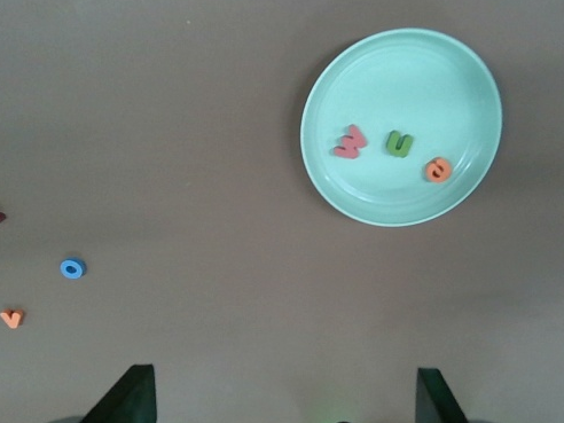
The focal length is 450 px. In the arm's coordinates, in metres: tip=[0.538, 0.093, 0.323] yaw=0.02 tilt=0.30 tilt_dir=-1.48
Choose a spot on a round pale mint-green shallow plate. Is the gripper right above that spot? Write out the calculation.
Round pale mint-green shallow plate: at (416, 83)
Where the gripper would land: (298, 145)
Error right in the image ≈ 0.118 m
Error up in the image ≈ 0.063 m
Image right, in the arm's axes = (cos(yaw), sin(yaw)) = (cos(0.02), sin(0.02)) = (1.000, 0.020)
Image up, in the arm's axes = (-sin(yaw), cos(yaw)) = (-0.020, 1.000)
Move = error right × image right + error up × image up = 0.118 × (1.000, 0.020) + 0.063 × (-0.020, 1.000) = (0.117, 0.065) m
Target = tip + move = (0.538, 0.093) + (0.117, 0.065) = (0.655, 0.158) m
Length of the move = √(0.117² + 0.065²) = 0.134 m
Lined up (within 0.02 m)? 0.134 ≥ 0.02, so no
